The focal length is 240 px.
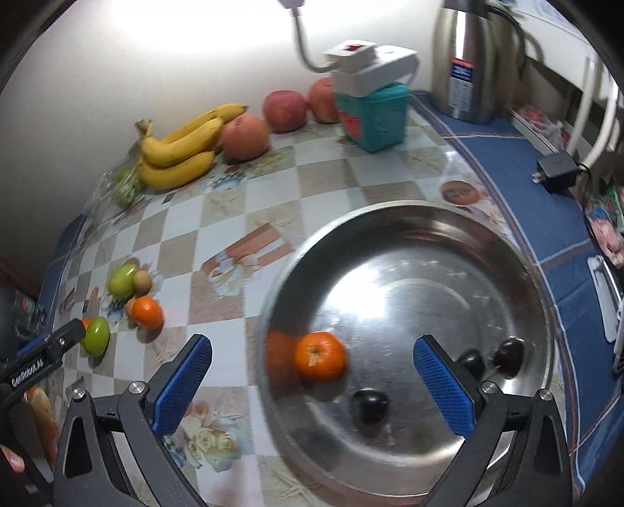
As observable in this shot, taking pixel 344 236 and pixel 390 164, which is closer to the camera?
pixel 344 236

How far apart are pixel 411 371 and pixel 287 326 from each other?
0.10m

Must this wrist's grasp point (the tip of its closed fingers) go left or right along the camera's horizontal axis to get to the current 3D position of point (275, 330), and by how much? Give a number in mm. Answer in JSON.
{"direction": "left", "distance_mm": 27}

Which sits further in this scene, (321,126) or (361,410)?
(321,126)

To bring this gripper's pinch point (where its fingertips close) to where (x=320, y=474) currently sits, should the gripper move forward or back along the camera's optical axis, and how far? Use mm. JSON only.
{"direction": "back", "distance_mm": 19}

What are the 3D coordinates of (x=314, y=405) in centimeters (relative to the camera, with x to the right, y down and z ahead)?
(0.3, 10.5, 16.1)

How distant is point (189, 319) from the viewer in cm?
22.1

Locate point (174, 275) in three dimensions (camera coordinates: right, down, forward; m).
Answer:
(-0.163, 0.008, 0.253)

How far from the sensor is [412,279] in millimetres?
195

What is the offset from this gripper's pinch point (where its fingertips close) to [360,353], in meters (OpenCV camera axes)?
(0.038, 0.030, 0.048)

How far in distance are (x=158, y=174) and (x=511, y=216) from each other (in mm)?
517

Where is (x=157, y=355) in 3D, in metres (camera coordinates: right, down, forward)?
(-0.166, 0.094, 0.208)

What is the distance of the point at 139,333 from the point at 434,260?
0.33 meters

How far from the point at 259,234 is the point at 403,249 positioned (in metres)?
0.15

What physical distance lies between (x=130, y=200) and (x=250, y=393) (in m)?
0.43

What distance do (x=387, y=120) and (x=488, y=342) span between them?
0.872 ft

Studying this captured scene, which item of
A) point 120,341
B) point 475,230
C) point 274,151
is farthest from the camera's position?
point 274,151

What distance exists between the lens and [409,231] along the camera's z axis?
7.97 inches

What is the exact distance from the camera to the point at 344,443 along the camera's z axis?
14.1cm

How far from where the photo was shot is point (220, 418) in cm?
16.9

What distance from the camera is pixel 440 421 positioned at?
0.446 ft

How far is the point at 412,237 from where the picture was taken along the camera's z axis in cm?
20.3

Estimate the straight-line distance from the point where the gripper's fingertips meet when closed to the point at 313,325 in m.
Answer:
0.06

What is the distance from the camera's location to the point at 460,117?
299mm

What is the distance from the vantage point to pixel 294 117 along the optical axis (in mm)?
322

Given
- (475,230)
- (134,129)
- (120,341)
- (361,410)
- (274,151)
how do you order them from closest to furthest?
1. (361,410)
2. (475,230)
3. (120,341)
4. (274,151)
5. (134,129)

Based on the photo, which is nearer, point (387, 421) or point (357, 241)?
point (387, 421)
